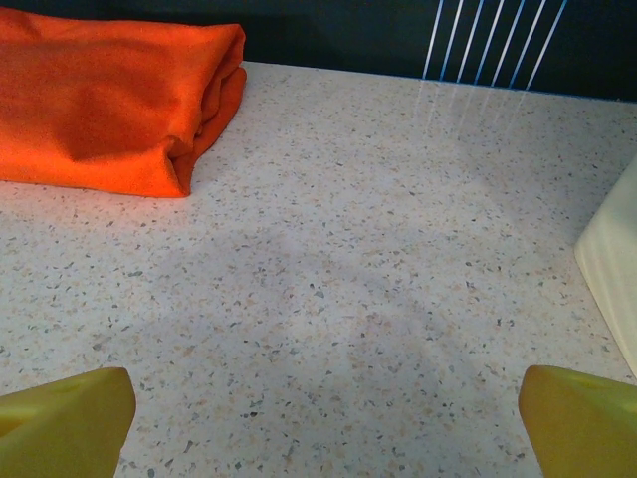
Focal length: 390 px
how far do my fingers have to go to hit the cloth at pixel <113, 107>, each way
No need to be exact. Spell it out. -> left: fifteen centimetres, up: four centimetres, forward: twenty-one centimetres
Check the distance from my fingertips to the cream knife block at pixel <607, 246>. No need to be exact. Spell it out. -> nineteen centimetres
